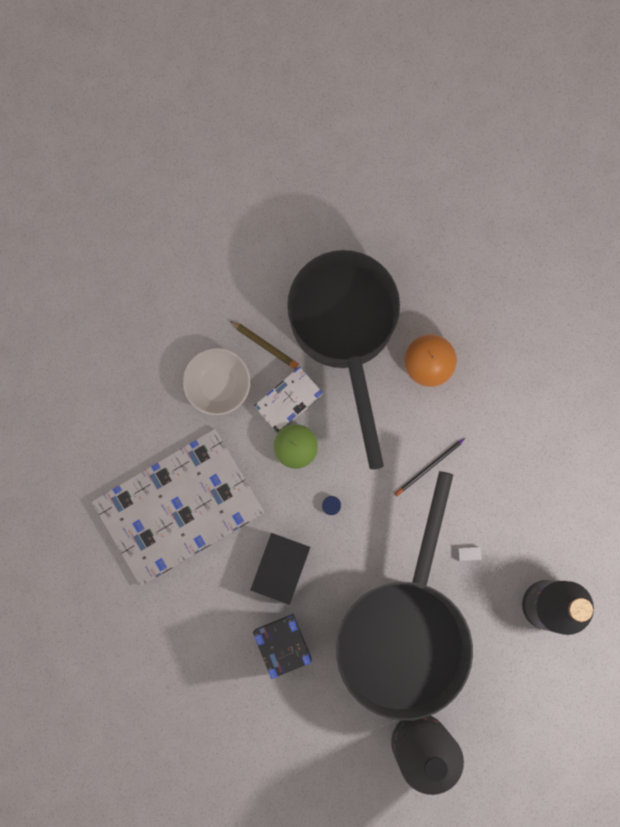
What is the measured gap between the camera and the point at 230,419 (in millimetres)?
2312

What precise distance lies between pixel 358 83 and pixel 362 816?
114.1 centimetres

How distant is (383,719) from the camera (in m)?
2.26

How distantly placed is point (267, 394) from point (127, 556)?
1.076 ft

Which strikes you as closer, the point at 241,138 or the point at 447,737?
the point at 447,737

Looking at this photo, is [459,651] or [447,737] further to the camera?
[459,651]

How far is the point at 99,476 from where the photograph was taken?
2.30m

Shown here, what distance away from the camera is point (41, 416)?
7.592 ft

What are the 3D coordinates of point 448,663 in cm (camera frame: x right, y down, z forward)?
(21.1, 38.2, 226.8)

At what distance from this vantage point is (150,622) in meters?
2.28

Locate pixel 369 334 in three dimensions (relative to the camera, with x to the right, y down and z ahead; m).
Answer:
(0.093, -0.123, 2.321)

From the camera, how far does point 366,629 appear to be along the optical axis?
2.27 meters

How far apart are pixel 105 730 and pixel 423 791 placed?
1.730 feet

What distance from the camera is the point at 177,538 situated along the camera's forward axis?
89.70 inches

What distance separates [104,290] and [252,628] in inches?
22.69

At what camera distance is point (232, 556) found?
7.513 feet

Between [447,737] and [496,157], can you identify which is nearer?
[447,737]
